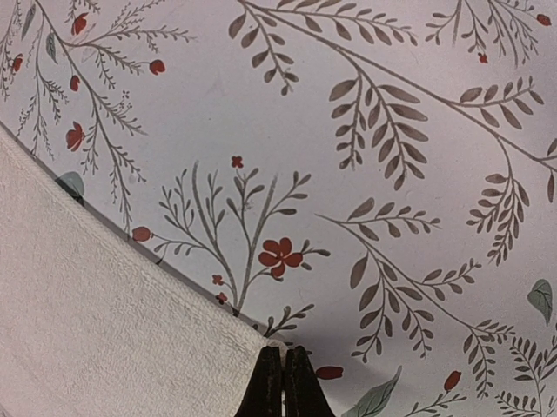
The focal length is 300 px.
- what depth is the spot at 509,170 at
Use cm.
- about 8 cm
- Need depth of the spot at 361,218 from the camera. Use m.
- about 0.09 m
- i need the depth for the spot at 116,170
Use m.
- about 0.10 m
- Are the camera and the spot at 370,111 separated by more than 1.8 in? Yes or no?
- yes
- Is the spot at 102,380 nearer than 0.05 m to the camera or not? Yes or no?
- no
